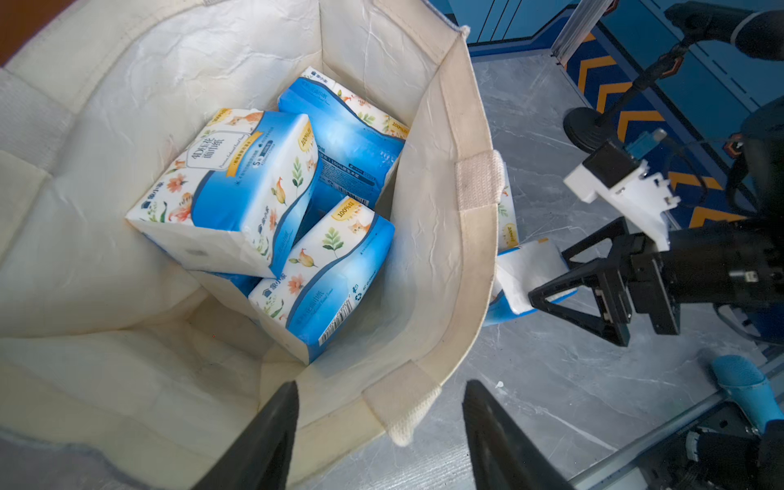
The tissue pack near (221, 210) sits 0.185 metres from the camera.
